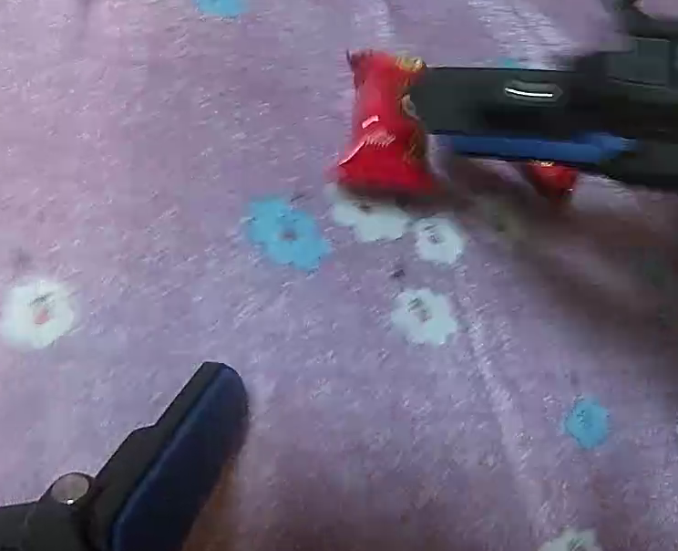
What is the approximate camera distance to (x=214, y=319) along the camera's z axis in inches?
5.19

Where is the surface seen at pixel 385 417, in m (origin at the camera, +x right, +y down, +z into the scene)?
(0.011, 0.035, 0.138)

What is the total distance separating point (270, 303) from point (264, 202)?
0.097 ft

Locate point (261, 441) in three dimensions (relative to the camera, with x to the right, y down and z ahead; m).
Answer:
(-0.019, 0.037, 0.123)

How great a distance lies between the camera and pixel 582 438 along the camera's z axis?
15.8cm

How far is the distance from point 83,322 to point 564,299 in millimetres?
152

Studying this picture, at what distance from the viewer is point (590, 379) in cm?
17.1

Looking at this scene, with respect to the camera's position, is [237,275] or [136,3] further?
[136,3]

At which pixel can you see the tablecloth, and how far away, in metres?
[138,101], 0.149 metres

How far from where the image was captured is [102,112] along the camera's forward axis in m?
0.142

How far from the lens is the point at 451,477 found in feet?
0.447

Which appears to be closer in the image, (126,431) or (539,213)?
(126,431)

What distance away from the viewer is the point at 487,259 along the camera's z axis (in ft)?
0.585

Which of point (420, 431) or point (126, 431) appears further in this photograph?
point (420, 431)

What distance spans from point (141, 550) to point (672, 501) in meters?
0.168

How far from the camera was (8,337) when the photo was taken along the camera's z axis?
10.8 centimetres

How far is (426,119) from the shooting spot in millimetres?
161

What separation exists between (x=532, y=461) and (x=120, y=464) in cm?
11.1
